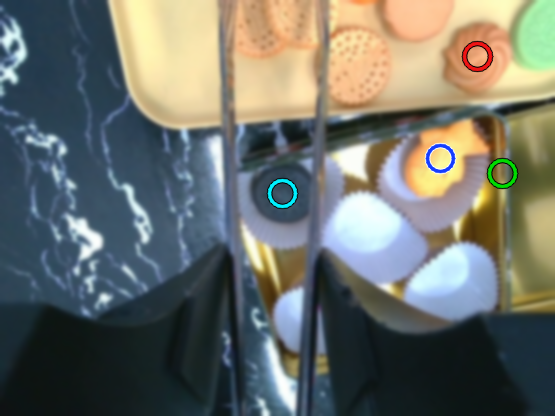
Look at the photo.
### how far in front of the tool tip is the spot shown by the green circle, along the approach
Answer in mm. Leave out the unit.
69

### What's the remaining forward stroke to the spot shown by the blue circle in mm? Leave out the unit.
88

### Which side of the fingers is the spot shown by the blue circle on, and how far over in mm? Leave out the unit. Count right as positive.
+107

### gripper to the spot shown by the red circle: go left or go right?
right

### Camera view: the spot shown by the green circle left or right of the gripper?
right

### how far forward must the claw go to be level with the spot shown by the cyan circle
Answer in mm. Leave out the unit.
85

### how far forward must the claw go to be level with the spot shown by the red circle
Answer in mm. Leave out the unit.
129

